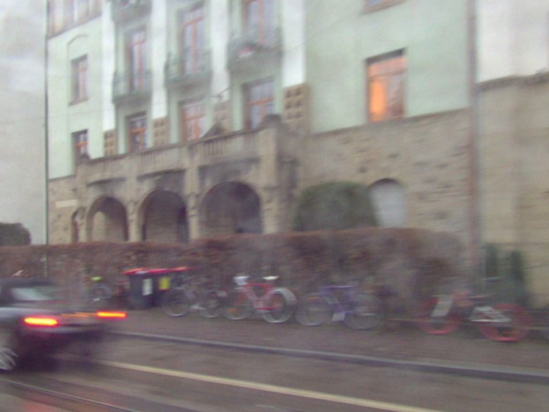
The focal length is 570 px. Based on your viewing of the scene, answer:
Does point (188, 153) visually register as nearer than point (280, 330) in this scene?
No

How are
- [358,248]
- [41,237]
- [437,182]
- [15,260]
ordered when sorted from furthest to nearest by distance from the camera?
[41,237] → [15,260] → [437,182] → [358,248]

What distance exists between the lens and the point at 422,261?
1249cm

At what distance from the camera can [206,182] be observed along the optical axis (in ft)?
62.1

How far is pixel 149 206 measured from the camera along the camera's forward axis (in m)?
22.5

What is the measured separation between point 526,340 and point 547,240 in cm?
649

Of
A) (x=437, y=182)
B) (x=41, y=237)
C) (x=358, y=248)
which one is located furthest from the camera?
(x=41, y=237)

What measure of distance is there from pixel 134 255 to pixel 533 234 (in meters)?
10.8

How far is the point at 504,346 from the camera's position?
9.38m

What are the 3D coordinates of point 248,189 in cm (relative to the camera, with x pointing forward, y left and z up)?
(1977, 92, 55)

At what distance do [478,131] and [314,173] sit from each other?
5004mm

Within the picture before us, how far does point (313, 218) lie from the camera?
1319 cm

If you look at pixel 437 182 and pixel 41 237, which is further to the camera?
pixel 41 237

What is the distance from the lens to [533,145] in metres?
15.7

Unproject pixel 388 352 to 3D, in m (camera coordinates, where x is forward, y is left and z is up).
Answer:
(11.04, -2.12, -2.69)

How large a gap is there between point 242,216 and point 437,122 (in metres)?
7.25

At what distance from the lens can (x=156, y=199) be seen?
2226 centimetres

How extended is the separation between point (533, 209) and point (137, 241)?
12688 millimetres

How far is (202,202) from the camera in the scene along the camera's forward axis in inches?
752

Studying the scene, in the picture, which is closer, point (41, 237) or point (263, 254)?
point (263, 254)

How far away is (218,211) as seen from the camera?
20.5m

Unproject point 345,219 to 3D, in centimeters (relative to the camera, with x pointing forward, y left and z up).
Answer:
(1290, -152, -30)

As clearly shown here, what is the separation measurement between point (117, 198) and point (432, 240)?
1262cm
